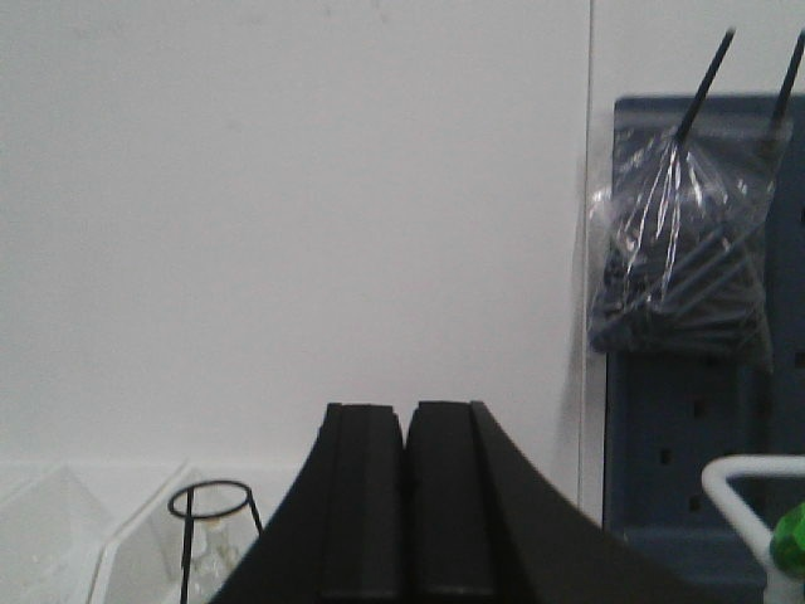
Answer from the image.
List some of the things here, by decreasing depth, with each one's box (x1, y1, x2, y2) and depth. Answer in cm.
- dark blue metal panel: [605, 97, 805, 603], 68.2 cm
- clear plastic bag: [589, 112, 791, 369], 61.7 cm
- black metal ring stand: [167, 479, 262, 604], 58.6 cm
- green ball: [770, 502, 805, 580], 37.9 cm

